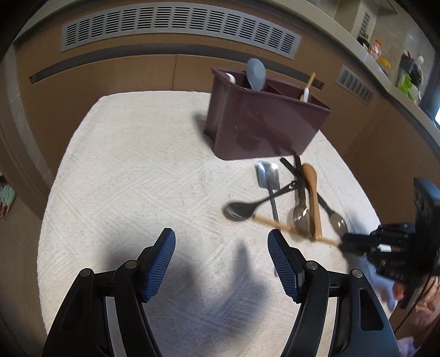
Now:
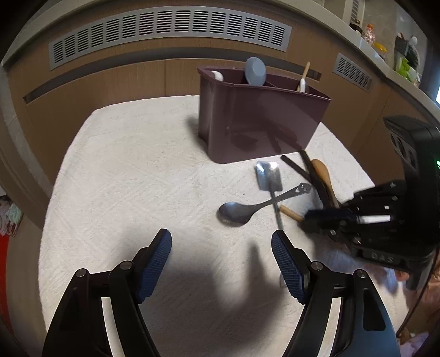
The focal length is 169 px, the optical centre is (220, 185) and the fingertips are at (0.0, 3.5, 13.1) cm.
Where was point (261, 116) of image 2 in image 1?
[266, 120]
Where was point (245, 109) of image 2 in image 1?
[253, 113]
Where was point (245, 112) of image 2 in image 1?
[252, 115]
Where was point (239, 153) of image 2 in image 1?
[242, 152]
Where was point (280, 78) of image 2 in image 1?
[286, 85]
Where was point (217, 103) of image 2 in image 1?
[228, 105]
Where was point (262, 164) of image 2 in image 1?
[263, 164]
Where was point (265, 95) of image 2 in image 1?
[272, 102]
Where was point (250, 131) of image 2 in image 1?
[254, 133]
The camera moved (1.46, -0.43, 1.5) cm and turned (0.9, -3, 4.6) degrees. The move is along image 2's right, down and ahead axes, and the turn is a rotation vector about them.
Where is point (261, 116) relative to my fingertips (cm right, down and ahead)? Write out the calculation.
Same point in image 1: (266, 120)
Lens distortion: small
Without the rotation = (266, 120) rotated by (-0.9, 3, -4.6) degrees = (270, 118)
Disparity in x = 270 − 261 = 9 px, too small to triangulate
Depth ≈ 17.4 cm
Right of the camera ≈ 4.6 cm
Down from the camera ≈ -7.7 cm
Offset = (right, down, depth) − fingertips = (4.6, -7.7, 17.4) − (0.0, 3.5, 13.1) = (4.6, -11.2, 4.3) cm
If I closed now, would that point be between the fingertips? no
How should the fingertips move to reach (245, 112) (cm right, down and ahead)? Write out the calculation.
Same point in image 1: (252, 115)
Lens distortion: too large to triangulate
Depth ≈ 16.2 cm
Right of the camera ≈ 2.5 cm
Down from the camera ≈ -7.6 cm
Offset = (right, down, depth) − fingertips = (2.5, -7.6, 16.2) − (0.0, 3.5, 13.1) = (2.5, -11.1, 3.1) cm
If I closed now, would that point be between the fingertips? no
